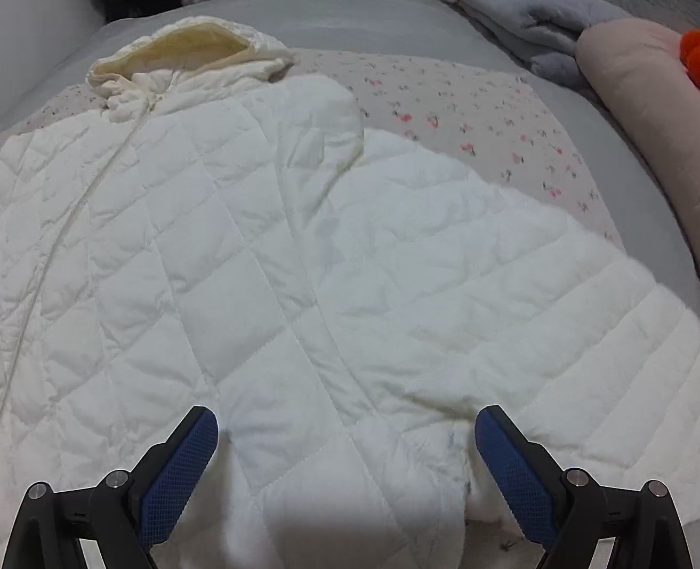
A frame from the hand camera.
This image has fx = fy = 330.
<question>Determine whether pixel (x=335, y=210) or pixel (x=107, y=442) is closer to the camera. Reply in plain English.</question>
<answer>Pixel (x=107, y=442) is the nearer one.</answer>
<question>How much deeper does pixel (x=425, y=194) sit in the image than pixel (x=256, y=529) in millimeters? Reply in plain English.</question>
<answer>96 mm, approximately.</answer>
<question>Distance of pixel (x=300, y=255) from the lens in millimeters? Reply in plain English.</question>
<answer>I'd estimate 156 mm.</answer>
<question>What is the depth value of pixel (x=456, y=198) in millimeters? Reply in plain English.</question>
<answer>Somewhere near 184 mm.</answer>
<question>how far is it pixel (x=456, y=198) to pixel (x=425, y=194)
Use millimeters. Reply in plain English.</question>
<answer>It's about 19 mm.</answer>
